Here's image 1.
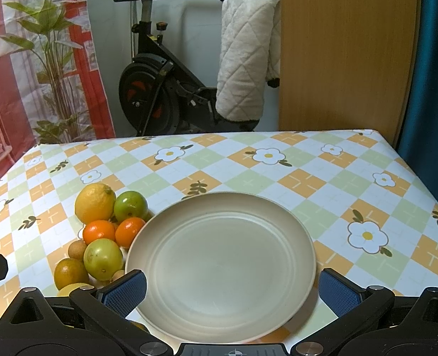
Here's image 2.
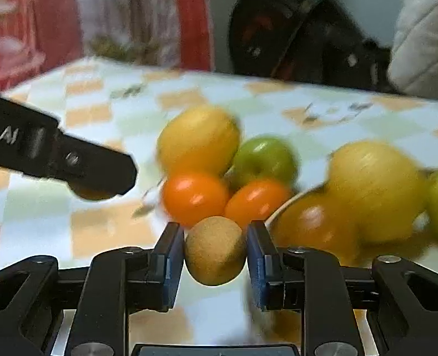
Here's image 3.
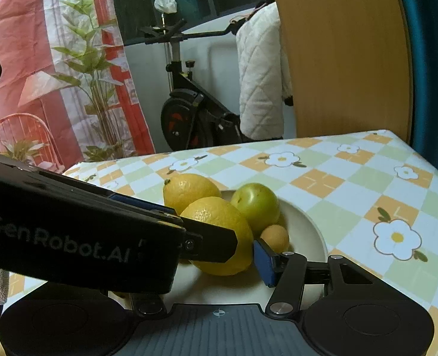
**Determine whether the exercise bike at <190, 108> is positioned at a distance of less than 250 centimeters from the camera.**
yes

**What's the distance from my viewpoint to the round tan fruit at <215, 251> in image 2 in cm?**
The depth is 13.1 centimeters.

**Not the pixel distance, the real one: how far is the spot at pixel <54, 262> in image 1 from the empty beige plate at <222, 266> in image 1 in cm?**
I get 22.9 centimeters.

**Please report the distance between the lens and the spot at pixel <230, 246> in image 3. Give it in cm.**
Around 12.5 centimeters.

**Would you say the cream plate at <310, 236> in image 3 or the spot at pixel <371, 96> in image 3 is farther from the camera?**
The spot at pixel <371, 96> in image 3 is more distant.

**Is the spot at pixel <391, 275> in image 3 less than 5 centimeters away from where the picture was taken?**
no

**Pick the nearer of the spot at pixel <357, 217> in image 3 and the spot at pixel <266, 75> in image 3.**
The spot at pixel <357, 217> in image 3 is closer to the camera.

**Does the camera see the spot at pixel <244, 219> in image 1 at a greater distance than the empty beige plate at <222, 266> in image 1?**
yes

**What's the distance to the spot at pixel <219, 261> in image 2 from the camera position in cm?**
The depth is 13.0 centimeters.

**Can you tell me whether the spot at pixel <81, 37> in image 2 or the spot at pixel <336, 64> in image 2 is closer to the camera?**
It's the spot at pixel <81, 37> in image 2.

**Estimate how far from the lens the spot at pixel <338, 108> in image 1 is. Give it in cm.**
It's 57.7 centimeters away.

